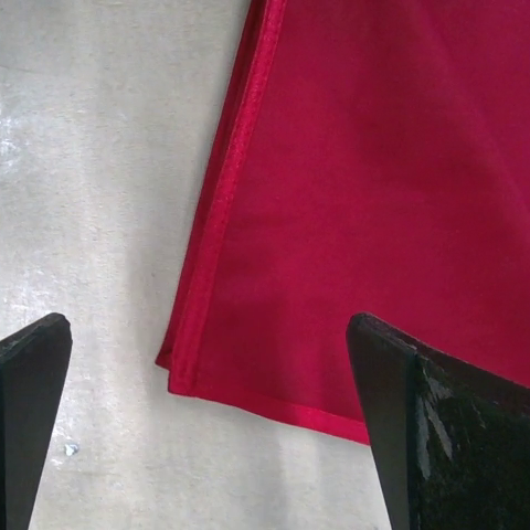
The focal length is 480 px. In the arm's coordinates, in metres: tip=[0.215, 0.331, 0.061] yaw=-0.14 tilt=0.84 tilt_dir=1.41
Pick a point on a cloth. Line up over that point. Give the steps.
Cloth: at (436, 193)
Spot straight below the gripper: (206, 304)
Gap right in the picture ≈ 0.096 m
Gap up in the picture ≈ 0.046 m
Picture right, in the arm's axes = (cos(yaw), sin(yaw)) = (cos(-0.14), sin(-0.14)) = (0.990, -0.140)
Picture up, in the arm's axes = (-sin(yaw), cos(yaw)) = (0.140, 0.990)
Move = gap right × picture right + gap up × picture up = 0.096 × (0.990, -0.140) + 0.046 × (0.140, 0.990) = (0.101, 0.032) m
Goal = tip + move = (0.215, 0.331) + (0.101, 0.032) = (0.316, 0.363) m
Length of the move = √(0.101² + 0.032²) = 0.106 m
Already lined up (within 0.02 m)? 0.106 ≥ 0.02, so no
